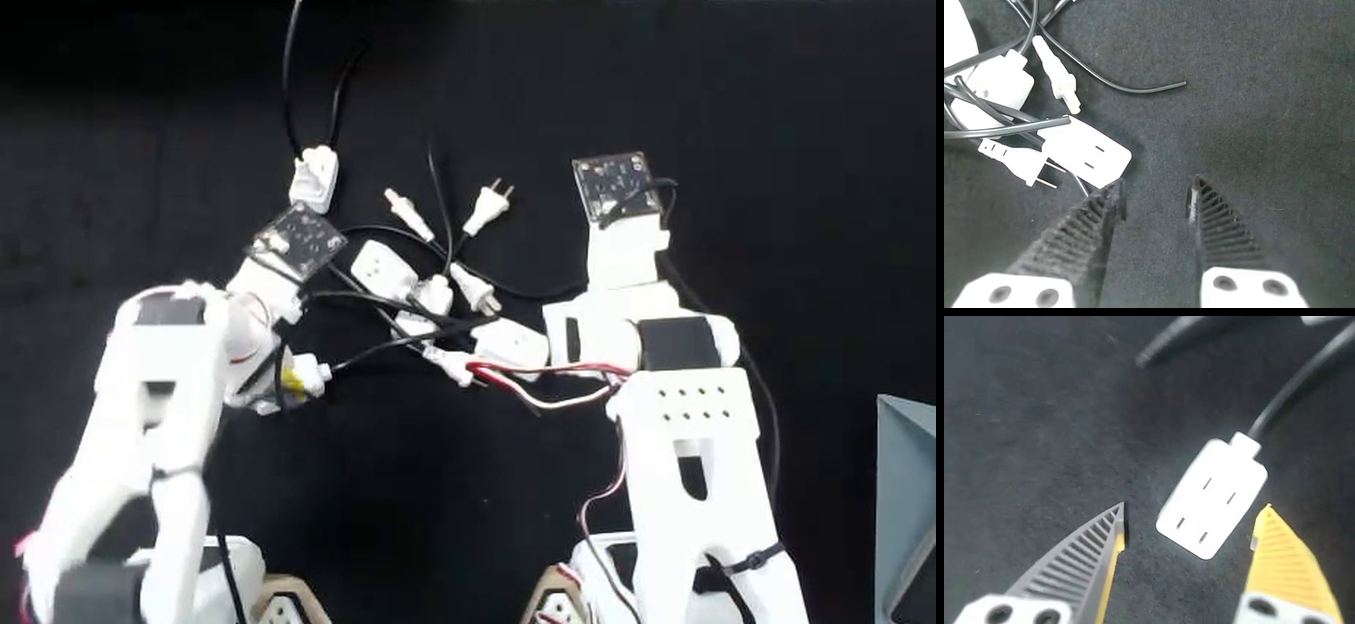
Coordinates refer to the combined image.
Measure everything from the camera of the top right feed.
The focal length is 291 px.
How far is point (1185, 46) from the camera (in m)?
0.194
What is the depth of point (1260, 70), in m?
0.195
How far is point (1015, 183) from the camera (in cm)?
19.6
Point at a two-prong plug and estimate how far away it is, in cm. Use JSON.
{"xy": [1015, 160], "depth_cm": 18.0}
